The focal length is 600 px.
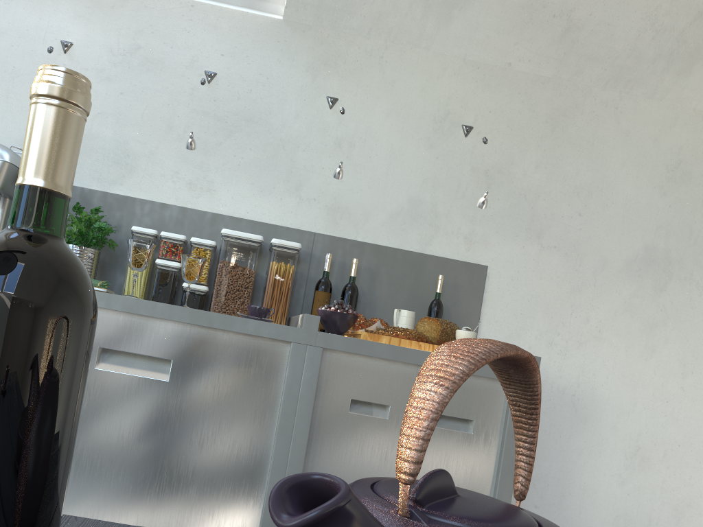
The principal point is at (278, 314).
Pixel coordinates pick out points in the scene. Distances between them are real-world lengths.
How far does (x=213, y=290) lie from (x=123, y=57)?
1064mm

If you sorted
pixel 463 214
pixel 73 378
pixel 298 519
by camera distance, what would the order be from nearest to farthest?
pixel 298 519
pixel 73 378
pixel 463 214

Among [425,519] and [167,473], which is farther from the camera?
[167,473]

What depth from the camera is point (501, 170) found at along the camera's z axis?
2.64m

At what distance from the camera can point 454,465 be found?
203cm

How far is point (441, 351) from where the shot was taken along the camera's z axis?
0.30 m

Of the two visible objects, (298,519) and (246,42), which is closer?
(298,519)

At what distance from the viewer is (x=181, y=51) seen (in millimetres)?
2544

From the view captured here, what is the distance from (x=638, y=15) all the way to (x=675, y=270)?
1094 mm

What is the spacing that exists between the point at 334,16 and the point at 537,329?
1.60 metres

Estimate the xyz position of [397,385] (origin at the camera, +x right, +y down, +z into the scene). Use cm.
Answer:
(40, 24, 202)

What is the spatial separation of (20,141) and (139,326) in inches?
43.2

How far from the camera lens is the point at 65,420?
353 mm

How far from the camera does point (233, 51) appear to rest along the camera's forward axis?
2.56 meters

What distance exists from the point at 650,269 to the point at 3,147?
2715 mm

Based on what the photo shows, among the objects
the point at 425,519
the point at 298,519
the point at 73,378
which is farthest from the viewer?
the point at 73,378

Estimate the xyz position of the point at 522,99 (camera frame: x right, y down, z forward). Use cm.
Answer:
(109, -95, 265)

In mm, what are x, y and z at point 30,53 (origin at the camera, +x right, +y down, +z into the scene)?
(-1014, -1087, 2495)

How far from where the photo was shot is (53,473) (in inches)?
13.8

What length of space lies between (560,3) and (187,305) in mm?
1966

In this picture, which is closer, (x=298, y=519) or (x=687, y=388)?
(x=298, y=519)

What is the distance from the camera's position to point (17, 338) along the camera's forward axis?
0.33 metres

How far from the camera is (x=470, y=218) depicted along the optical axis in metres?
2.62
